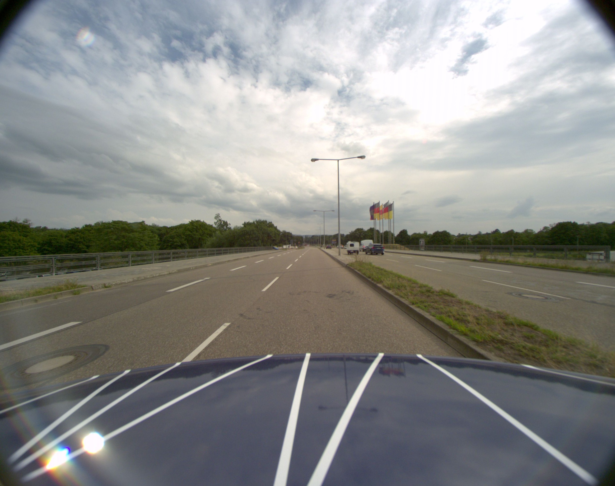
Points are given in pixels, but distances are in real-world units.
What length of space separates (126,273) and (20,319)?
8029 millimetres

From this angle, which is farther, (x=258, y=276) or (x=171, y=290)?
(x=258, y=276)

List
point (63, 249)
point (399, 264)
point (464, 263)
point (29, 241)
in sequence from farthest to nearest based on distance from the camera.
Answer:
point (63, 249)
point (29, 241)
point (464, 263)
point (399, 264)

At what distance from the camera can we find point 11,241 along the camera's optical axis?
2095 inches

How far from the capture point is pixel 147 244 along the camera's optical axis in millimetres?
75408

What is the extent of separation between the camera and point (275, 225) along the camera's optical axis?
6781 cm

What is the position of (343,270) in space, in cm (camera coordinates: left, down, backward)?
(-213, 151, -1314)

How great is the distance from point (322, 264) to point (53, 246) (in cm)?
9426

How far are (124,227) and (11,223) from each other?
1399 inches

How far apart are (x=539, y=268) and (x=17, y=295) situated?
81.5 feet

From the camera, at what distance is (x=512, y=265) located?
15.4 meters

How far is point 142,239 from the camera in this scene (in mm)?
65253

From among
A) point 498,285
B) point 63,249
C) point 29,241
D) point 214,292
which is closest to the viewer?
point 214,292

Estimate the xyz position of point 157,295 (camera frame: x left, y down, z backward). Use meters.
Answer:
(5.52, 1.83, -7.90)

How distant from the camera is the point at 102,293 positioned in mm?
8688

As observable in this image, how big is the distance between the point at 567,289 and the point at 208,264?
20386mm

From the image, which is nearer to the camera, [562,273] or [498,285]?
[498,285]

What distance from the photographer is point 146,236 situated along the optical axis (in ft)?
218

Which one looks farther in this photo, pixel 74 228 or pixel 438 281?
pixel 74 228

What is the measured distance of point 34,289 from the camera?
8.36 metres

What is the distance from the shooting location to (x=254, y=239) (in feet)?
195

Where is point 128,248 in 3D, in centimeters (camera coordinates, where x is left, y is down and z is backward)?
(5505, 97, -6579)

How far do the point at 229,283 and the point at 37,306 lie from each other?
5795mm
